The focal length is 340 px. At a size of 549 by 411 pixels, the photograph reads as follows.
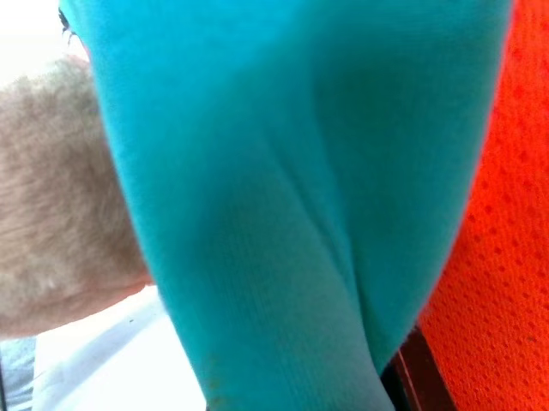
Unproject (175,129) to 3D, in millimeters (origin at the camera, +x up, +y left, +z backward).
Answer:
(14, 17, -60)

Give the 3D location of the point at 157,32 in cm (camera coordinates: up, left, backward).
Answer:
(3.0, 2.0, -5.9)

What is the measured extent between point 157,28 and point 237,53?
0.57 inches

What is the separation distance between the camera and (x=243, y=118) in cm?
6.3

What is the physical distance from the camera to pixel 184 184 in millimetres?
61

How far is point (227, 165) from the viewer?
0.061 metres

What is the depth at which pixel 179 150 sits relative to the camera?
2.39 inches

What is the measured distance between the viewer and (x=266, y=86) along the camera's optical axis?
0.212 ft

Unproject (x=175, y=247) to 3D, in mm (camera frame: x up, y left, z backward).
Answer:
(-8, 17, -61)

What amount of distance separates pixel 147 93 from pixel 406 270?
2.37 inches

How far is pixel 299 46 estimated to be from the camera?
63mm

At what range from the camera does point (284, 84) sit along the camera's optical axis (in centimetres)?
6.5

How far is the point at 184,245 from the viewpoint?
2.39 inches

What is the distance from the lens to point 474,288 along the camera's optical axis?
0.329 feet

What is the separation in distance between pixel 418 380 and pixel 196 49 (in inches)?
2.94
